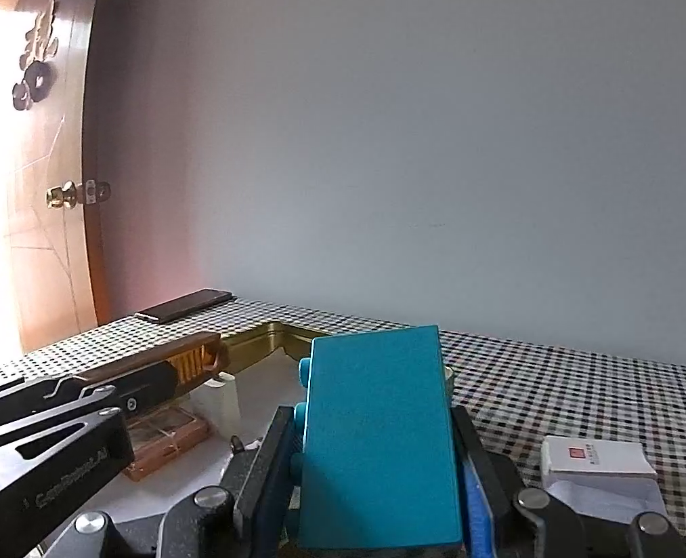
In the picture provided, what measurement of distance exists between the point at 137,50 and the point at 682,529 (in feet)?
3.88

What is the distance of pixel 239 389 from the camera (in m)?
0.34

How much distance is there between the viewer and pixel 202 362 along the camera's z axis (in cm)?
19.6

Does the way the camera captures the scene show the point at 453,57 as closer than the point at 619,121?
No

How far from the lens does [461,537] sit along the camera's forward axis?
7.4 cm

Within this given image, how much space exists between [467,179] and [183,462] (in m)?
0.44

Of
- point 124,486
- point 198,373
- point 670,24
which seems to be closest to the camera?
point 198,373

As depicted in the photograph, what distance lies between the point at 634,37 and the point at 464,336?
0.45 meters

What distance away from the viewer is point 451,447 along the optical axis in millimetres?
90

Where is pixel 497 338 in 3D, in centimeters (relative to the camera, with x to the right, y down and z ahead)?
(19.3, 7.3, 49.1)

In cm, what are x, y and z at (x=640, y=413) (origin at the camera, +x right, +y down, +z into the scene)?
(27.0, 11.8, 29.3)

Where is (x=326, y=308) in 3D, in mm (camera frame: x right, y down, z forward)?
(-25, 45, 641)

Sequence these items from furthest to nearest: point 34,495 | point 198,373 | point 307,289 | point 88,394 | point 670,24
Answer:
point 307,289
point 670,24
point 198,373
point 88,394
point 34,495

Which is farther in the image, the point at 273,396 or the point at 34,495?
the point at 273,396

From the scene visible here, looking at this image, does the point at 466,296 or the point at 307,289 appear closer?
the point at 466,296

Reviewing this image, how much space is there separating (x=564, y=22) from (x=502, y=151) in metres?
0.20

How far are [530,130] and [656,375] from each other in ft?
1.06

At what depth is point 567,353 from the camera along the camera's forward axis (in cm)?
43.6

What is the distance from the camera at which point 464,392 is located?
0.36 m

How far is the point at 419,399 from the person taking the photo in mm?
101

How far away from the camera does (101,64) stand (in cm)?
74.7

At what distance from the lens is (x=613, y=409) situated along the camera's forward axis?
0.30m
